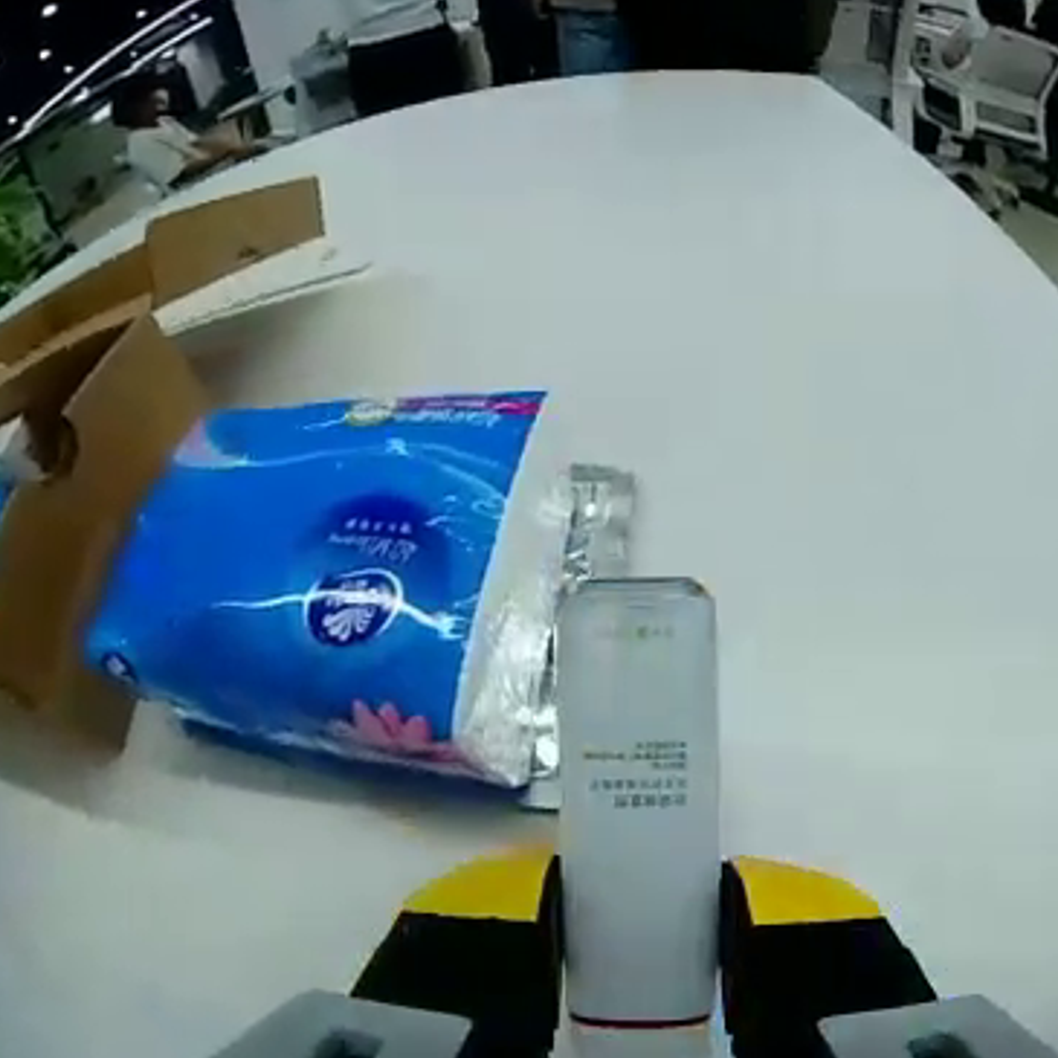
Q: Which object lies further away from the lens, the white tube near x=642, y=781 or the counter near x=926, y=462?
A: The counter, I'd say.
